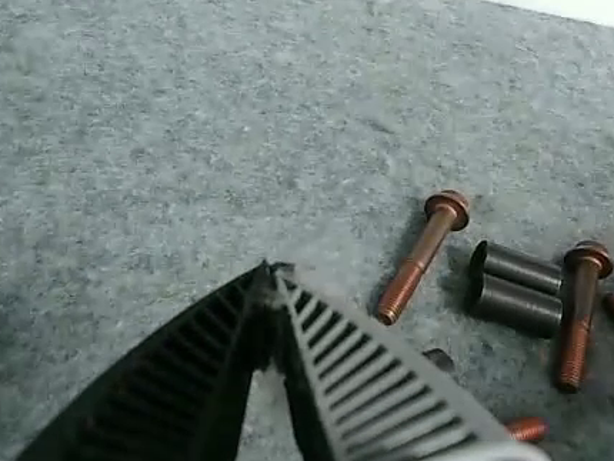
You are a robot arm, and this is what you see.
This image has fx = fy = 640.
Question: the depth at the point at column 190, row 364?
[A] 6.9 cm
[B] 10.3 cm
Answer: [B]

Question: the depth at the point at column 447, row 347?
[A] 6.8 cm
[B] 13.0 cm
[C] 46.8 cm
[D] 24.6 cm
Answer: [D]

Question: the depth at the point at column 139, row 87?
[A] 106.1 cm
[B] 56.3 cm
[C] 29.8 cm
Answer: [C]

Question: the depth at the point at column 67, row 266?
[A] 35.5 cm
[B] 22.7 cm
Answer: [B]

Question: the depth at the point at column 219, row 378?
[A] 21.7 cm
[B] 10.1 cm
Answer: [B]

Question: the depth at the point at column 323, row 363?
[A] 31.8 cm
[B] 9.8 cm
[C] 5.5 cm
[D] 17.7 cm
Answer: [B]

